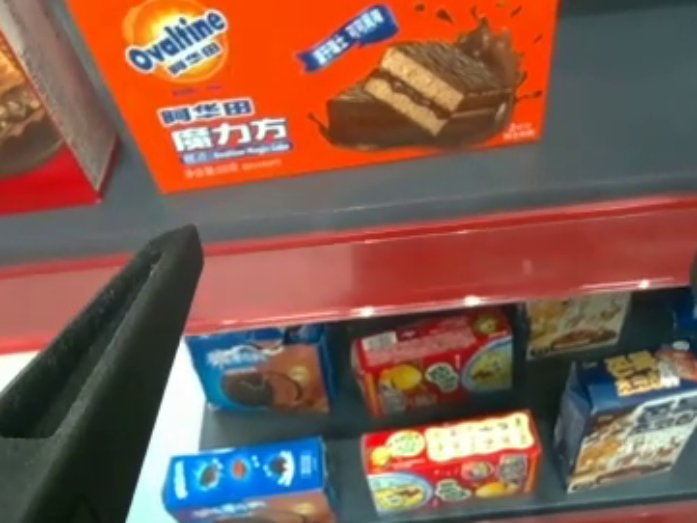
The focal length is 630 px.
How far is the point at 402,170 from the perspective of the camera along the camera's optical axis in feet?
0.771

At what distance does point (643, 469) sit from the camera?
1.569ft

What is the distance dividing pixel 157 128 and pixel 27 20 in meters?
0.049

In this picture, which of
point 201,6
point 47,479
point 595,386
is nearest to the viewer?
point 47,479

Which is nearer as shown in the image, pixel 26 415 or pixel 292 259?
pixel 26 415

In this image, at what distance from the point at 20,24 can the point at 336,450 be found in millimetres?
407

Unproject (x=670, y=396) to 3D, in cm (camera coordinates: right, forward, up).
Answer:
(21.4, 39.8, -9.0)

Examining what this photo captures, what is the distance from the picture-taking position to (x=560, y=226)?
8.43 inches

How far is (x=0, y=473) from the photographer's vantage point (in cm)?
7.5

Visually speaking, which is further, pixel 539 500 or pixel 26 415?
pixel 539 500

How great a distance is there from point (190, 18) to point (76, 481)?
0.160 meters

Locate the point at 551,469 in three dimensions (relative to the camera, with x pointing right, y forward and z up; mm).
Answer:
(165, 493, -170)

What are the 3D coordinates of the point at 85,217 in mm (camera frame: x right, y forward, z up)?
(-93, 234, 16)

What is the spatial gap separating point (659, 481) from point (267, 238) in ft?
1.380

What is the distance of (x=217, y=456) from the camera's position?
1.510 feet

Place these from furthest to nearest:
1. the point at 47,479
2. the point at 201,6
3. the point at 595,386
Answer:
the point at 595,386 > the point at 201,6 > the point at 47,479

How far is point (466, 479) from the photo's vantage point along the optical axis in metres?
0.462

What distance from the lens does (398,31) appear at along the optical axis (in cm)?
20.5

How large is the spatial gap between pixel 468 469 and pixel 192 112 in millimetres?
337

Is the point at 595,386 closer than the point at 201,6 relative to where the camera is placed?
No

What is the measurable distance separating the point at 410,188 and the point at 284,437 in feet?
1.209

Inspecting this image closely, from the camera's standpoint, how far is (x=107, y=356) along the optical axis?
9.3 cm

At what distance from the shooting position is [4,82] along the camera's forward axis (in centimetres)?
20.2
